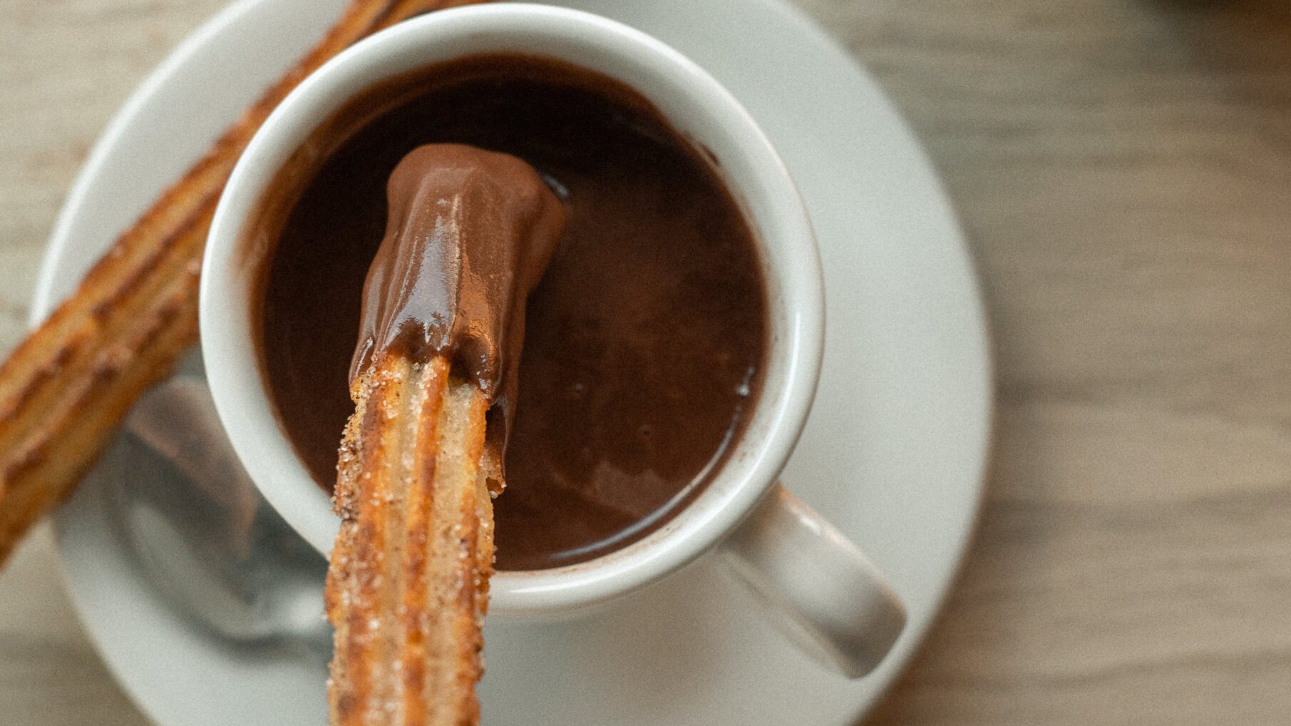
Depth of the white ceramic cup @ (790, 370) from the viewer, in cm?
30.7

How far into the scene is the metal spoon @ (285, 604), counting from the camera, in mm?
353

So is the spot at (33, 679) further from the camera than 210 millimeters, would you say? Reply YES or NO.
YES

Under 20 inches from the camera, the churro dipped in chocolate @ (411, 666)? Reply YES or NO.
YES

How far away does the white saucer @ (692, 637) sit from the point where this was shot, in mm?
355

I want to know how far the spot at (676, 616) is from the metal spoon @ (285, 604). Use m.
0.062

